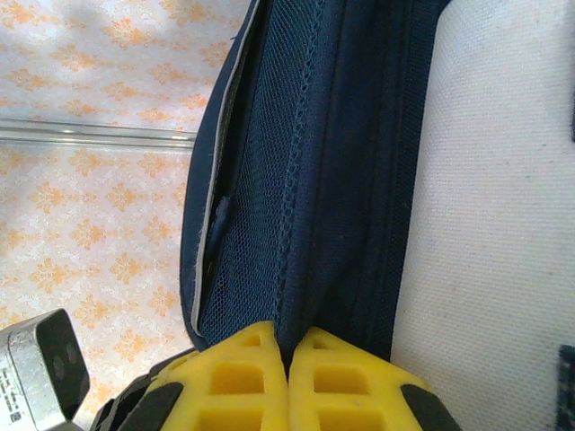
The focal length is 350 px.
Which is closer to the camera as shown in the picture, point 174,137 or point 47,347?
point 47,347

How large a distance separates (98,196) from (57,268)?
0.483 feet

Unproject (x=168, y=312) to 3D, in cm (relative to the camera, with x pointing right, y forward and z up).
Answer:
(-24.2, 69.0, -19.6)

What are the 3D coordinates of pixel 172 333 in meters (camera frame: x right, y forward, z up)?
(-0.233, 0.684, -0.237)

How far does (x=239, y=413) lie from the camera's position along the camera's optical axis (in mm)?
58

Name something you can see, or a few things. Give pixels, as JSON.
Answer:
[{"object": "mesh panel", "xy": [260, 179]}]

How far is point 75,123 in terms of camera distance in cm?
64.8

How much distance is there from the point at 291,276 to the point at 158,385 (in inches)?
1.35

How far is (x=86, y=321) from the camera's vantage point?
62.1 cm

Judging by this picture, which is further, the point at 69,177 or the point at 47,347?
the point at 69,177

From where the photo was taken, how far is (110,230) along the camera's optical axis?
0.67m

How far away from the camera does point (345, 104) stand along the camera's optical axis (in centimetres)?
9.3

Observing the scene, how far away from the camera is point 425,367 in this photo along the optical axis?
8.6 centimetres

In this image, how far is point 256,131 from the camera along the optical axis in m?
0.11

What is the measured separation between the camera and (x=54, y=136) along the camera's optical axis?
638 mm

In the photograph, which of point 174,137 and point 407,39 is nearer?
point 407,39

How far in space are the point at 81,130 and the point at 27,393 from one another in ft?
2.07

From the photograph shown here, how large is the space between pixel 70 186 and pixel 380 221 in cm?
70.5
